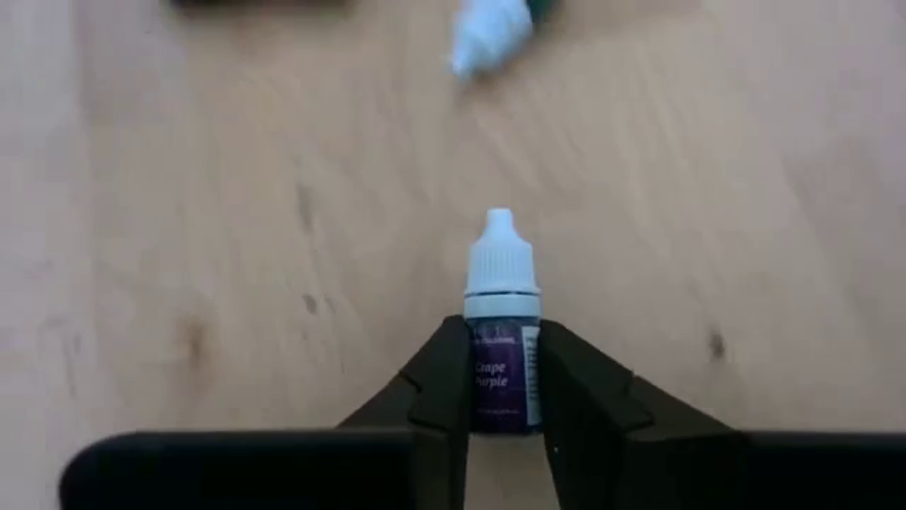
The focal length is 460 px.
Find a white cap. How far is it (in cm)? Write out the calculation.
Position in the image: (501, 289)
Edges: (469, 263), (532, 261)
Apparent span = √((532 - 469)² + (263 - 261)²) = 63 px
Physical span ≈ 1.4 cm
Distance = focal length · physical span / apparent span = 460 · 1.4 / 63 = 10.2 cm
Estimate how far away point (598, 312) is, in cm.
11.3
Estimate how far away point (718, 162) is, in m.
0.120
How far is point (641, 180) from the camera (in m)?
0.120
